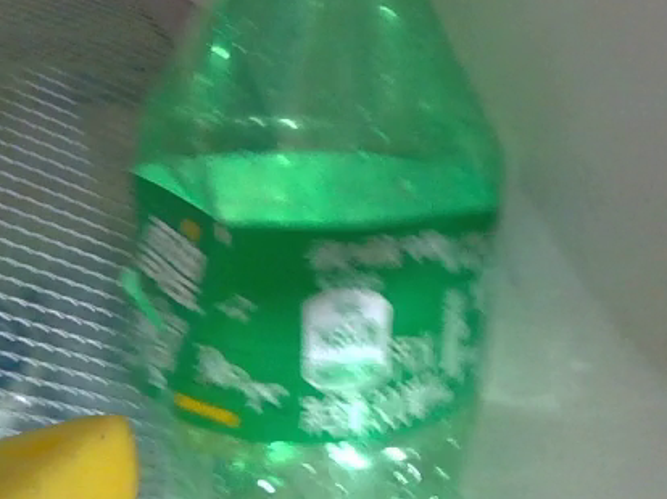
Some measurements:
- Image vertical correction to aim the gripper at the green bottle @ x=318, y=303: up
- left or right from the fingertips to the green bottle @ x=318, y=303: left
